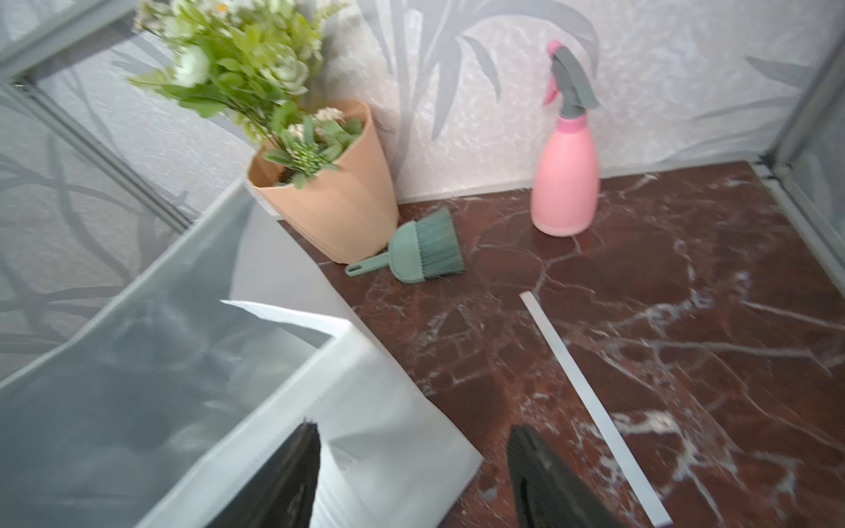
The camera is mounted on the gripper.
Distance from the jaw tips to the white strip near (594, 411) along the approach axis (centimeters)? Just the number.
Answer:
14.5
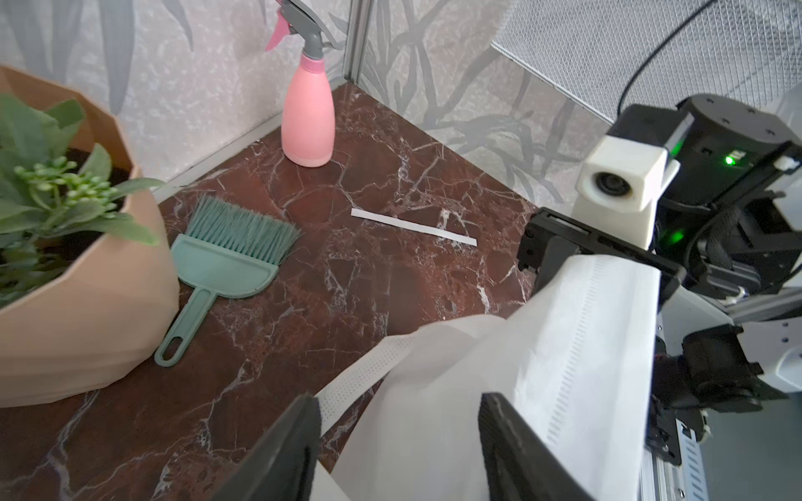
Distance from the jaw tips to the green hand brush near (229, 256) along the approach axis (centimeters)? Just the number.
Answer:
24.6
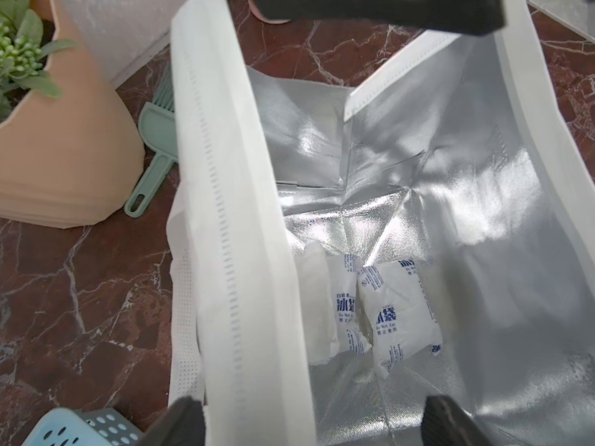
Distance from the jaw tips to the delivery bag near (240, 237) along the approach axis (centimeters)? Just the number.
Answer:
3.8
